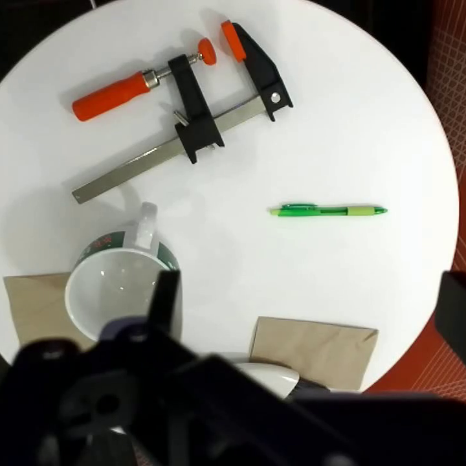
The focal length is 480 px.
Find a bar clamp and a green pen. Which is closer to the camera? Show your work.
Bar clamp: pixel (199, 132), depth ≈ 49.3 cm
Green pen: pixel (328, 211), depth ≈ 55.6 cm
Depths: 49.3 < 55.6
Closer to the camera: bar clamp
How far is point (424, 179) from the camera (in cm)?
55.3
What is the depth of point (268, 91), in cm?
48.5
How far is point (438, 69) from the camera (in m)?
0.791
